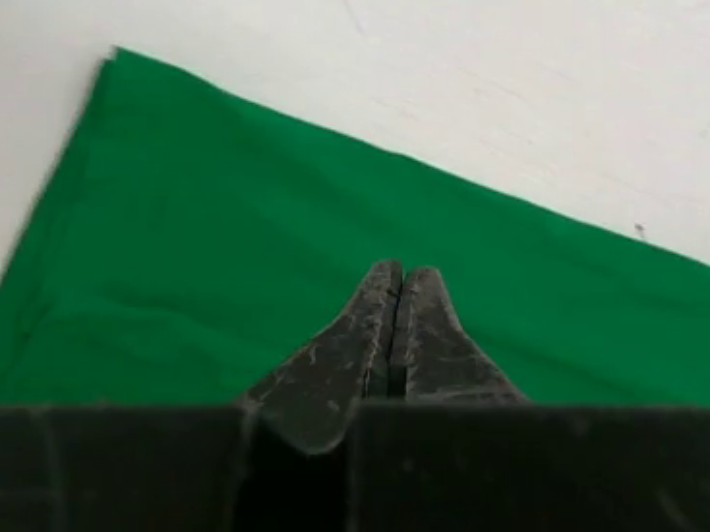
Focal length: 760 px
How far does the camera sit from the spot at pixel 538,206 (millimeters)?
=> 366 mm
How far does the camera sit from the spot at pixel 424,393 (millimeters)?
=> 85 mm
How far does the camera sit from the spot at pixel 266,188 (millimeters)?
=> 340 mm
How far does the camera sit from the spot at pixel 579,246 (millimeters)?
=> 365 mm
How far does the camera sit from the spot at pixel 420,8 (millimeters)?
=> 381 mm
